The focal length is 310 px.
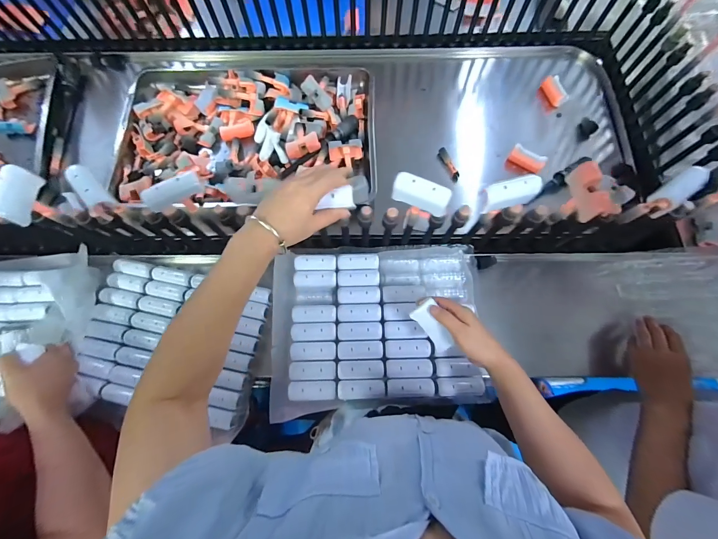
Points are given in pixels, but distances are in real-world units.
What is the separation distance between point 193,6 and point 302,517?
3.412 feet

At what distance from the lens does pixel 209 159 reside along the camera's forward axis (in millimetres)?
720

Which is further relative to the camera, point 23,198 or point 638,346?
point 638,346

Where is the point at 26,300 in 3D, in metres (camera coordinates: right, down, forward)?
(-0.580, 0.054, 0.548)

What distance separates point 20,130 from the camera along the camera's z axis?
75.0cm

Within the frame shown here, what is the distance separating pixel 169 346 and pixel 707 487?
66.6 centimetres

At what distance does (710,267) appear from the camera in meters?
0.609

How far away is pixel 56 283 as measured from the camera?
1.777 ft

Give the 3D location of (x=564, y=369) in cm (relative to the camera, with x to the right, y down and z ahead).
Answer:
(40.2, 19.6, 61.3)

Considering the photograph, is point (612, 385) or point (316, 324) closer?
point (316, 324)

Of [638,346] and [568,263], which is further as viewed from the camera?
[568,263]

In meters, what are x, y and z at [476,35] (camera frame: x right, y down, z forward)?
(0.310, -0.619, 0.829)

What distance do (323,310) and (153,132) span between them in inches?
23.49

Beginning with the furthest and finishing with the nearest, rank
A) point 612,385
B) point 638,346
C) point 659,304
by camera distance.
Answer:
point 612,385
point 659,304
point 638,346

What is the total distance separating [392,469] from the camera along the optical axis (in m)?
0.266

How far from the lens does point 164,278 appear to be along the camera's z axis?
1.991ft

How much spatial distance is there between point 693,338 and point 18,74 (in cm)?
164.7

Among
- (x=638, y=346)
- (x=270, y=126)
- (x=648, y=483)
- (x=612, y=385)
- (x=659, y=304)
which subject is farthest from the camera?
(x=612, y=385)

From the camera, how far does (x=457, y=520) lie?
226 mm

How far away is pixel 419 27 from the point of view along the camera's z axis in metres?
0.805

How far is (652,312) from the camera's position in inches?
22.51

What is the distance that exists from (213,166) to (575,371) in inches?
34.69

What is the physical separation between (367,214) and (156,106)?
24.66 inches
